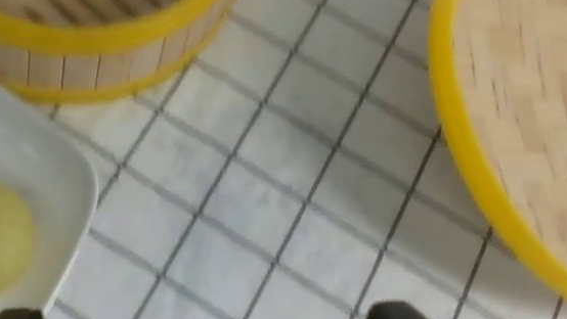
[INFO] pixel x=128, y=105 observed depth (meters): 0.523
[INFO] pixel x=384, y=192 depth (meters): 0.541
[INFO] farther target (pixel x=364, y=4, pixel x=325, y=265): pixel x=364, y=4
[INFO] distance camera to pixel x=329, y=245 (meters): 0.518
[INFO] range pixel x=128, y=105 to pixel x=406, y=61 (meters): 0.178
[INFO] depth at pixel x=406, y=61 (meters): 0.586
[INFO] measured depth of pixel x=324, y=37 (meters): 0.579
